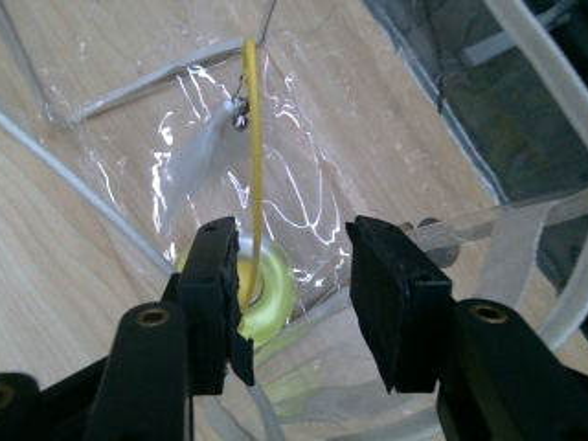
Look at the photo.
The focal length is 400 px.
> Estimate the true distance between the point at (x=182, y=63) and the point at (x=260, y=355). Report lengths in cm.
25.6
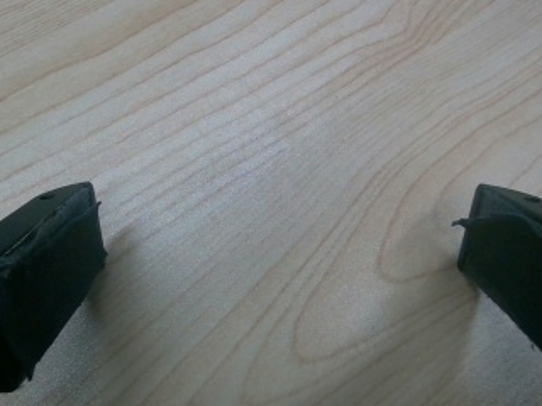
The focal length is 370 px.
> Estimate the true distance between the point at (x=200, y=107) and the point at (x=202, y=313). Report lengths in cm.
5.9
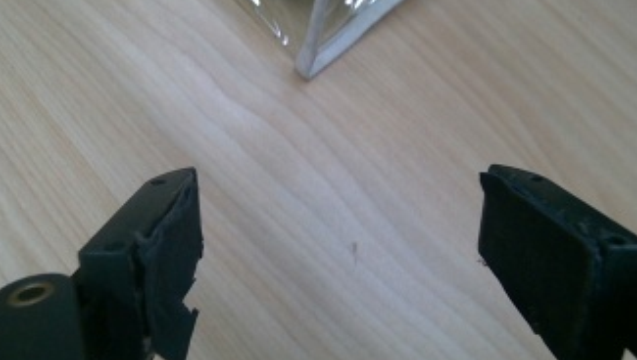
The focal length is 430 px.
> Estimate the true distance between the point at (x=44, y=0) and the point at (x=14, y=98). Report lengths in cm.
5.5
